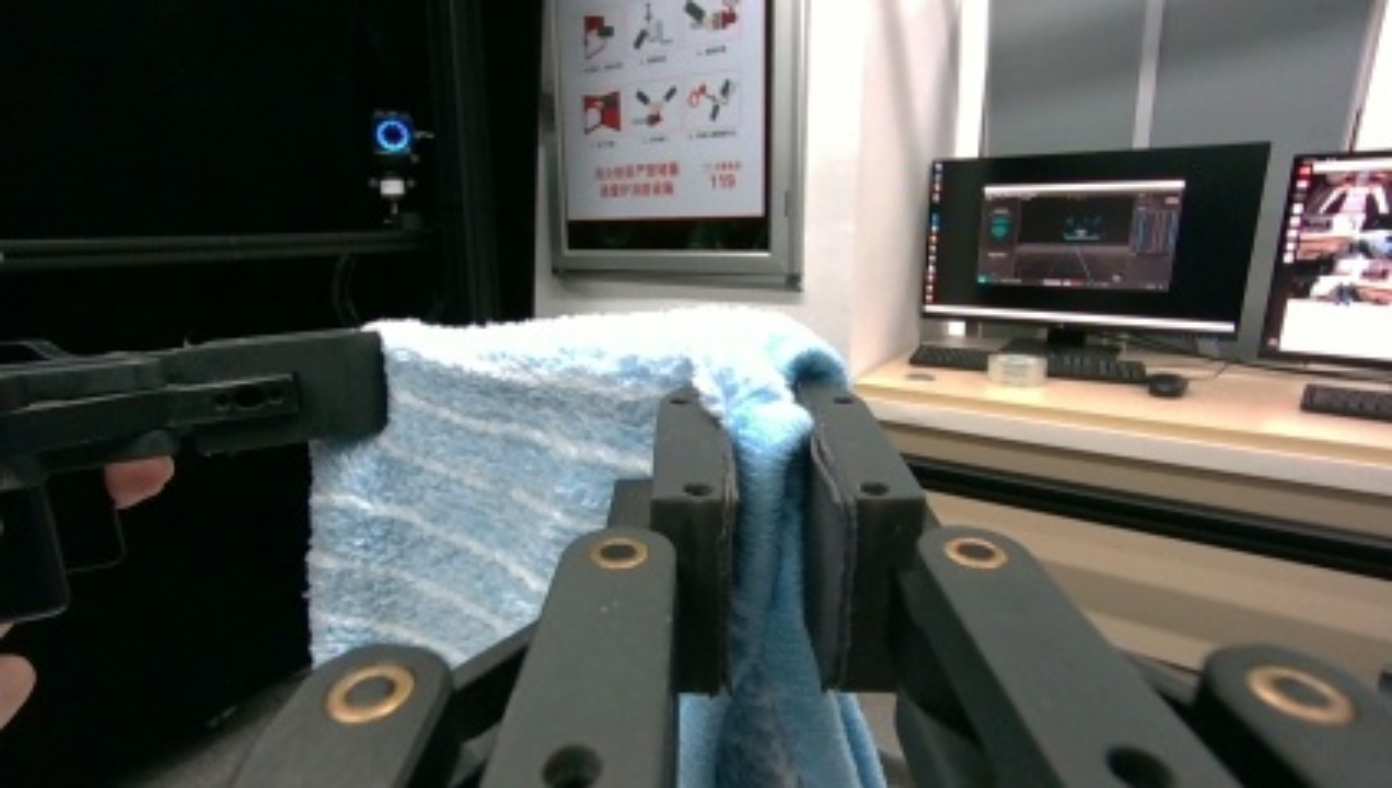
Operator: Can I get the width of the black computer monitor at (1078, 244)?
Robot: I'd put it at 36.6 centimetres.
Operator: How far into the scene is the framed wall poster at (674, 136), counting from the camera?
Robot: Maybe 143.3 centimetres.
